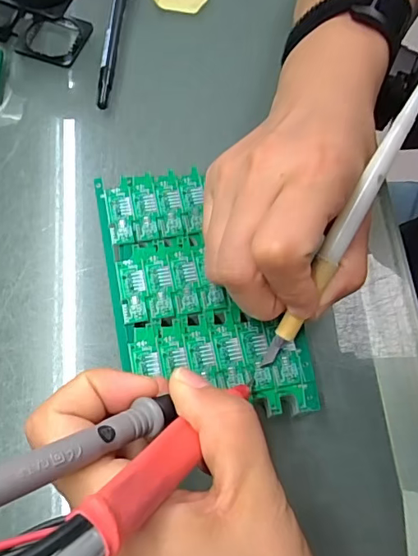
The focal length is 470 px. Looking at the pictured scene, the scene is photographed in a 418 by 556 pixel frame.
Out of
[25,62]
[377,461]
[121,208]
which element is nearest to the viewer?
[377,461]

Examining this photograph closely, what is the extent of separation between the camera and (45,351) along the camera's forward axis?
23.7 centimetres

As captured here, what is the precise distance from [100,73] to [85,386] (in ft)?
0.75

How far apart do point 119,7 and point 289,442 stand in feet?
0.99

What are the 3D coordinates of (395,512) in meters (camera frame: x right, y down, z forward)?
(0.087, 0.110, 0.217)

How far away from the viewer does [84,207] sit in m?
0.27

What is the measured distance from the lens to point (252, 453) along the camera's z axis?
0.14m

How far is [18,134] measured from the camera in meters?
0.29

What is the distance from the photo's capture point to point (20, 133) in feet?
0.97

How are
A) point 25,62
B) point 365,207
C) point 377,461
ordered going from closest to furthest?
point 365,207, point 377,461, point 25,62

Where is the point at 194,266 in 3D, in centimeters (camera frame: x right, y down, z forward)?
(-0.8, -0.5, 24.2)

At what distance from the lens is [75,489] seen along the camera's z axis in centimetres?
13.1

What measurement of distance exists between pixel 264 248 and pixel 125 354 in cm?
8.9

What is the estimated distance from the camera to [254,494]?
0.14 m

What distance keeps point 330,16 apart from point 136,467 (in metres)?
0.25

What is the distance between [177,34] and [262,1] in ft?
0.22

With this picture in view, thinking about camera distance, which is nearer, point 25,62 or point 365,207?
point 365,207

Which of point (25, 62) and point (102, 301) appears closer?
point (102, 301)

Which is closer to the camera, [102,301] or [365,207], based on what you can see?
[365,207]

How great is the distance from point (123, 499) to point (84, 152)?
0.754ft

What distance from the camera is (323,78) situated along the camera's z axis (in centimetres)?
24.6

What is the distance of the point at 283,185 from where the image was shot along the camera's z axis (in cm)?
19.0

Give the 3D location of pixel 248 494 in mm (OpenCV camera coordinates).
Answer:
(12, 64, 137)
